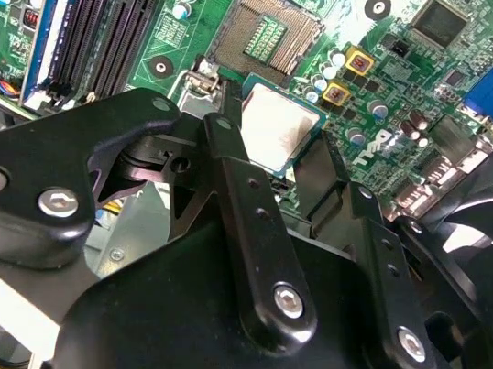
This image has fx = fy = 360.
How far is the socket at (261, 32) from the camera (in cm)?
16.6
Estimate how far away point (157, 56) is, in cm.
17.7
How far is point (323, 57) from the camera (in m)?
0.176
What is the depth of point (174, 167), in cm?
11.0
